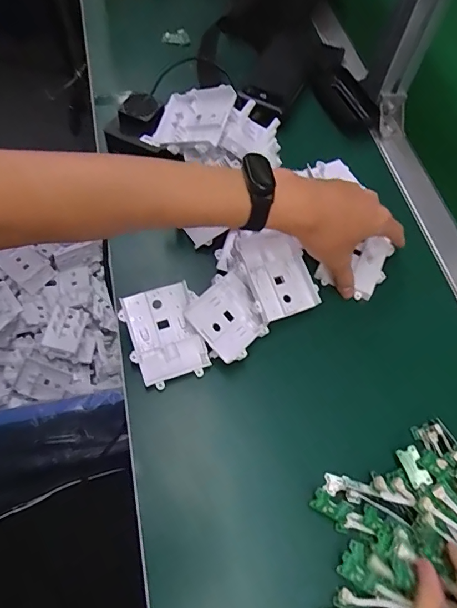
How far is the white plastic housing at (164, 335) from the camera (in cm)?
40.0
